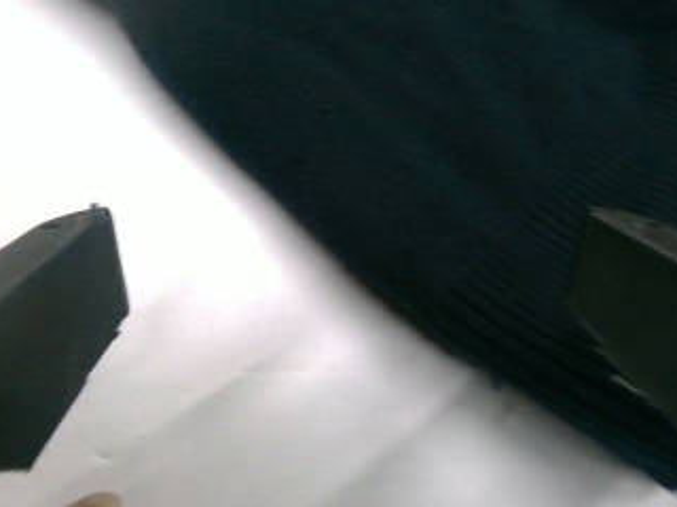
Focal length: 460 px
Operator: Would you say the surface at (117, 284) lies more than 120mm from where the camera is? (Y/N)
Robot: N
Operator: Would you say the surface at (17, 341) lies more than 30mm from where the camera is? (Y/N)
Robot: Y
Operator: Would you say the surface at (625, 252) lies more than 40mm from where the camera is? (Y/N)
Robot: Y
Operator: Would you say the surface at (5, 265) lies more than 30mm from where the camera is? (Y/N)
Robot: Y
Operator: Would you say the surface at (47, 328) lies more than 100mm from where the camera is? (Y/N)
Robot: N
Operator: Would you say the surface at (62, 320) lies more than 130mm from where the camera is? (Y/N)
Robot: N
